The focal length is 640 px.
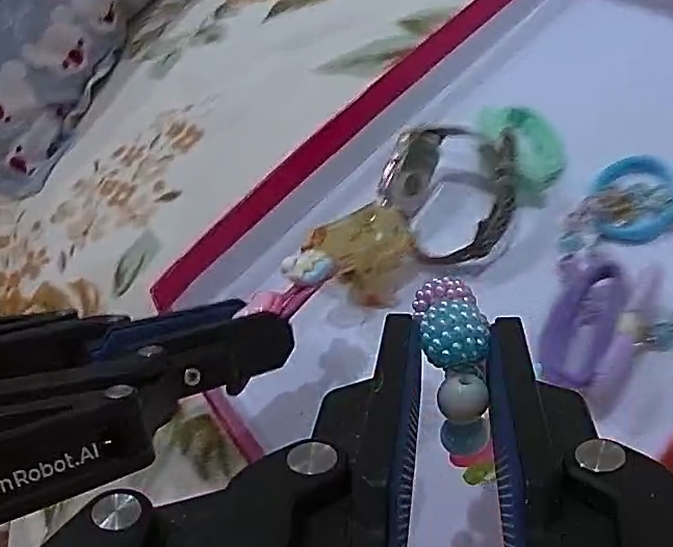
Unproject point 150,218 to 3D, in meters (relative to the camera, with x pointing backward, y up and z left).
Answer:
(-0.434, 0.034, 0.131)

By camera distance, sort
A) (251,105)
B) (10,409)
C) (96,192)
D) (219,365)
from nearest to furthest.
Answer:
(10,409)
(219,365)
(251,105)
(96,192)

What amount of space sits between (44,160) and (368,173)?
0.423m

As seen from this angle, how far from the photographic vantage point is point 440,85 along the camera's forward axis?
32.4 centimetres

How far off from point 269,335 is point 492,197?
12.3cm

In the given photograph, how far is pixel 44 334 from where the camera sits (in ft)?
0.657

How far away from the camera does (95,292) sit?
42.2 cm

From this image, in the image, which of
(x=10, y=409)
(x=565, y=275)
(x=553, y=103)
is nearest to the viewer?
(x=10, y=409)

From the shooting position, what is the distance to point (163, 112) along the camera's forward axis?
508 mm

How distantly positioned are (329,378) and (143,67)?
468 mm

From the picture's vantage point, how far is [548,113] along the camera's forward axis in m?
0.281

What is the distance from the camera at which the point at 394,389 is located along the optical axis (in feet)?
0.328

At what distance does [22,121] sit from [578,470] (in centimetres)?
63.1

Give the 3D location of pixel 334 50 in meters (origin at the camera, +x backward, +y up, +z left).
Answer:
(-0.412, 0.149, 0.004)

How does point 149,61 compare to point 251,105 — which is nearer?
point 251,105

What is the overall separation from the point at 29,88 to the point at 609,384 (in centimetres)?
58.9

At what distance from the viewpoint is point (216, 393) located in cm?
26.0

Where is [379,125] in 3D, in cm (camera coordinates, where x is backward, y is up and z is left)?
(-31.8, 7.5, -2.1)

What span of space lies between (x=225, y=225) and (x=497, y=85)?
6.04 inches

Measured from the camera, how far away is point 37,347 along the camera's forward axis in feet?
0.650

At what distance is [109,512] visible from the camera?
0.243ft

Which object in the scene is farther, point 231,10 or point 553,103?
point 231,10

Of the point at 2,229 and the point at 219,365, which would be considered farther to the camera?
the point at 2,229
